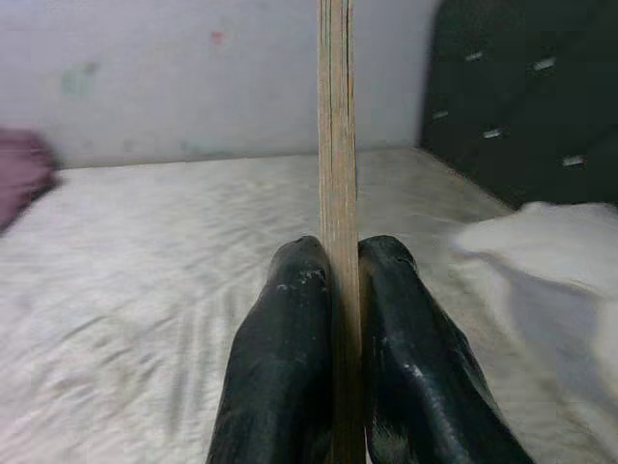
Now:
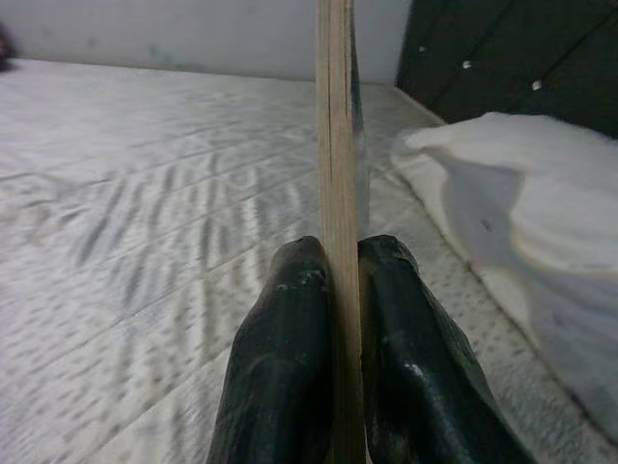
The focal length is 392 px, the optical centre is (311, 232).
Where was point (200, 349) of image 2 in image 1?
out of view
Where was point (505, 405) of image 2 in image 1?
out of view
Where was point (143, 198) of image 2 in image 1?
[211, 337]
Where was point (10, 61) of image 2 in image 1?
[54, 175]
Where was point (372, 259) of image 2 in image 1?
on the gripper
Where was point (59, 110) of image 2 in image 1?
[110, 230]
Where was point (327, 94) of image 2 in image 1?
moved
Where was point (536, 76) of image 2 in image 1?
[572, 152]
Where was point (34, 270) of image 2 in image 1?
[129, 451]
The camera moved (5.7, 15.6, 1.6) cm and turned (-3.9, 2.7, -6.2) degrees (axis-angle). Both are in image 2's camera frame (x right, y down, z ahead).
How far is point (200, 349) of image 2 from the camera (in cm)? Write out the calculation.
Same point in image 1: out of view, so can't triangulate
Depth ≈ 37.8 cm
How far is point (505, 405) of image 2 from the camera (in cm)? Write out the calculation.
Same point in image 1: out of view, so can't triangulate
Depth ≈ 37.0 cm
